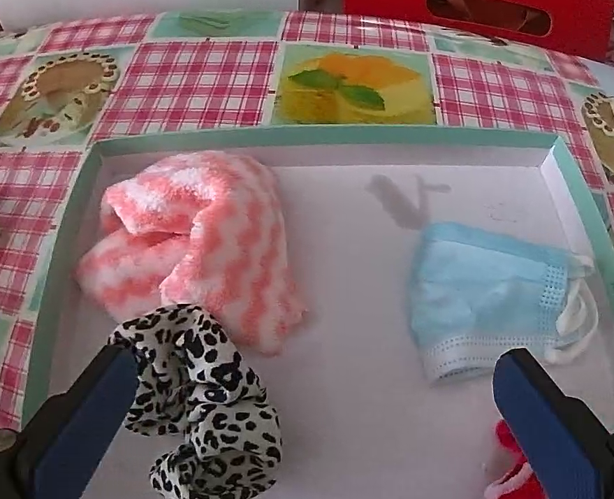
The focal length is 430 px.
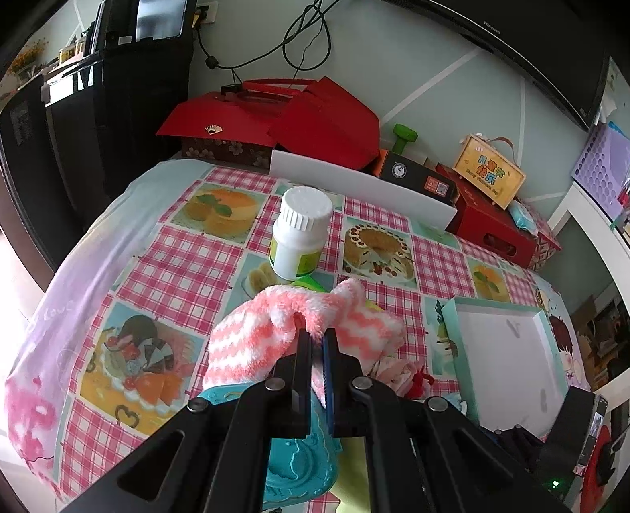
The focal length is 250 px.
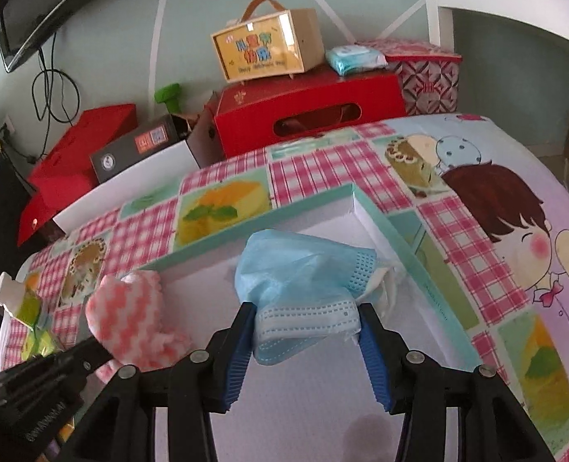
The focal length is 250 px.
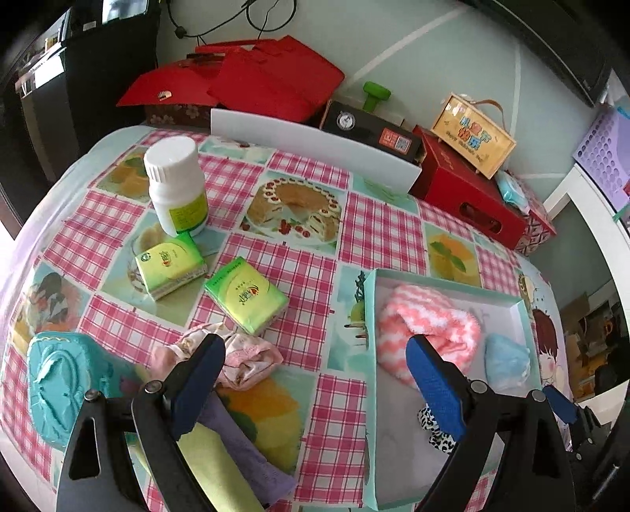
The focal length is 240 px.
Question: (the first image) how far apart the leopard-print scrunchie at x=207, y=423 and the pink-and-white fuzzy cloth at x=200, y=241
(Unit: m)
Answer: It comes to 0.067 meters.

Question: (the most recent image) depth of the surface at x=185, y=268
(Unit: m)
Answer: Close to 0.197 meters.

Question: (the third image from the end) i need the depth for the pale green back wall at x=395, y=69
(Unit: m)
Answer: Close to 0.518 meters.

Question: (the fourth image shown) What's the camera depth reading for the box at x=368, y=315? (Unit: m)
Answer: It's 0.221 meters away.

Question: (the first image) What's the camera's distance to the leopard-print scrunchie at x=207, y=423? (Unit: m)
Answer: 0.139 meters from the camera.

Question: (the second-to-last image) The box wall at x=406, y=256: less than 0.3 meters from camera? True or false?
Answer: true

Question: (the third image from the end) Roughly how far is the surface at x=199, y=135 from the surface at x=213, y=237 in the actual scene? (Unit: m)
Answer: Around 0.310 meters, point to point.

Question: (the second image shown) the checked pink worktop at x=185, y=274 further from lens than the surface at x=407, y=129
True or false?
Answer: false

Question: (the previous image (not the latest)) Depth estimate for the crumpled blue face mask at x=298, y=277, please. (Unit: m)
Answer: 0.116 meters or so.

